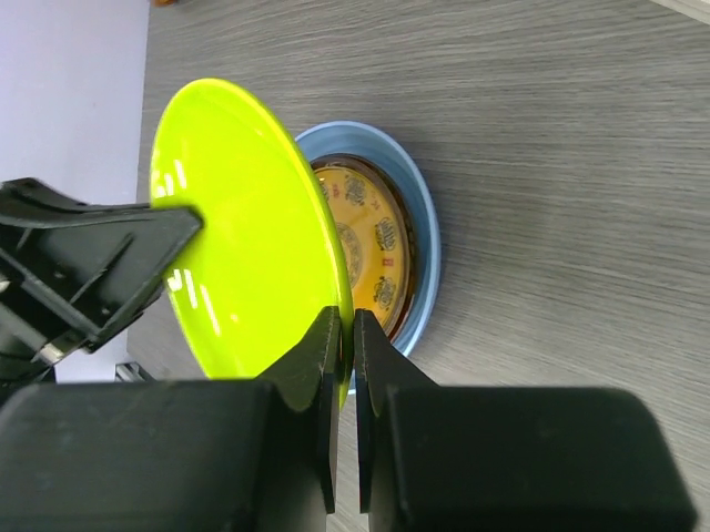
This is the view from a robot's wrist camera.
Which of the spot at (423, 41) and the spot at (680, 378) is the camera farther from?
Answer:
The spot at (423, 41)
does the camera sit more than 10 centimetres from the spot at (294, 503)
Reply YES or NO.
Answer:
NO
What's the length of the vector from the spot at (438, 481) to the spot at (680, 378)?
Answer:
Roughly 22.5 centimetres
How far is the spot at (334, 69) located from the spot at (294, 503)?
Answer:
Roughly 34.5 centimetres
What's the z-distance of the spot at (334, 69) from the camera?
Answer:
Roughly 34.8 centimetres
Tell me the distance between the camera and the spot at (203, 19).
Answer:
Roughly 48.3 centimetres
